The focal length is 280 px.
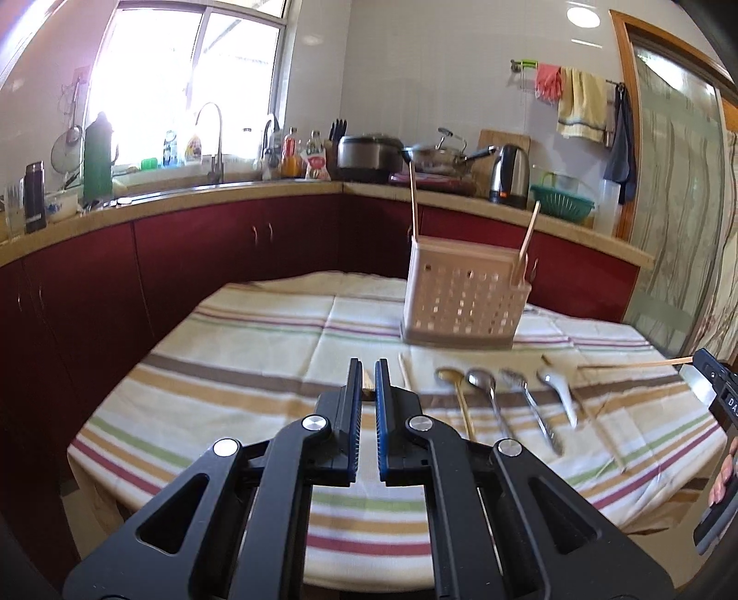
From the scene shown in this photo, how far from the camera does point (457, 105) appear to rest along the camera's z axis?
1.180 meters

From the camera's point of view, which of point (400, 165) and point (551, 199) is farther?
point (400, 165)

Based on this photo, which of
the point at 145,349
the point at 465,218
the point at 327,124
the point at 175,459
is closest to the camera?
the point at 175,459

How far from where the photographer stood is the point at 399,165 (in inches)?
46.77

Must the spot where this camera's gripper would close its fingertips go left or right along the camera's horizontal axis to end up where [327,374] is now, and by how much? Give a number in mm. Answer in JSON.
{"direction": "left", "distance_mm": 51}

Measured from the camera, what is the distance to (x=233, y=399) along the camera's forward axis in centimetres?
27.5

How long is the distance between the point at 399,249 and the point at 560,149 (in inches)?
36.73

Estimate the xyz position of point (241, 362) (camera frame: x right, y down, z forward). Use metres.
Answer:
(-0.163, 0.083, 0.334)

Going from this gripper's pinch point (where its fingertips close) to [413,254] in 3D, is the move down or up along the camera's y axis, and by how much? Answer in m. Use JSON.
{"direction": "up", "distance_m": 0.096}

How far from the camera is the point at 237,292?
51.3cm

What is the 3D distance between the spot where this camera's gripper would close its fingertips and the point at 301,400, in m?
0.191

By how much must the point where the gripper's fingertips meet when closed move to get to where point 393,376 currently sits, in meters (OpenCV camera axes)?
(0.030, 0.062, 0.211)

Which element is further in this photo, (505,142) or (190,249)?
(505,142)

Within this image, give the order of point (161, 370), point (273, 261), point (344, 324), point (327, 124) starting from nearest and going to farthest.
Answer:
point (161, 370) < point (344, 324) < point (273, 261) < point (327, 124)

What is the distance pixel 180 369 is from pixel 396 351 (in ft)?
0.975

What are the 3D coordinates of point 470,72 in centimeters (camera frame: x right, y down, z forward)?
(52.9, -117.1, 105.9)

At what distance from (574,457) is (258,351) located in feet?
1.365

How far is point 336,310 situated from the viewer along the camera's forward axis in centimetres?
48.4

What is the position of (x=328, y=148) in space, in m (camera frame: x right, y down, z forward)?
(-0.207, -0.757, 1.293)

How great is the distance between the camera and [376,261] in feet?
3.555

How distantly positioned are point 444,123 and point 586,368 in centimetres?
137.1

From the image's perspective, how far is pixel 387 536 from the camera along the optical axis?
0.160 meters

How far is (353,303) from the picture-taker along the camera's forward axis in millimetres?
514

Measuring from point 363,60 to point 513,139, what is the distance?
1.115 metres

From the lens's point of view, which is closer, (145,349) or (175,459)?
(175,459)

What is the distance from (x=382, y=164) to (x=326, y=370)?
3.436 feet

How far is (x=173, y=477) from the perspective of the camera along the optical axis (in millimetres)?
170
